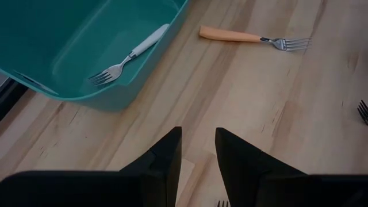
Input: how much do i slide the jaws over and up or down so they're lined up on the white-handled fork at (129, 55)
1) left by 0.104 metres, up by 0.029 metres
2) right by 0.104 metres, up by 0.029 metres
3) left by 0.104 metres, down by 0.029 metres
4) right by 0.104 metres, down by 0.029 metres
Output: 1) left by 0.104 metres, up by 0.029 metres
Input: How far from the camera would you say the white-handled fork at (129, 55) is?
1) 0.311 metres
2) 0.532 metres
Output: 1) 0.311 metres
